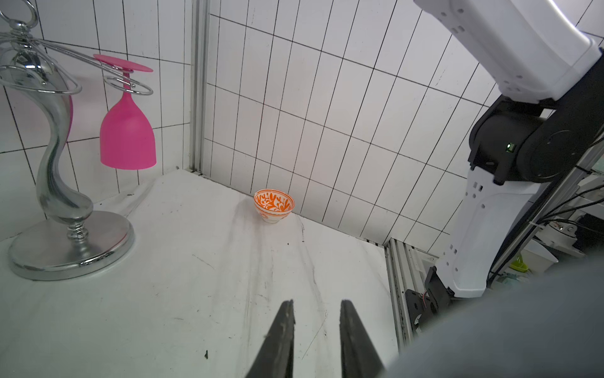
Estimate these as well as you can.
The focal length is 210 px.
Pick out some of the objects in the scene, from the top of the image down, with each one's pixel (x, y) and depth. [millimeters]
- pink plastic wine glass: [127, 141], 373 mm
- orange patterned bowl: [273, 205], 624 mm

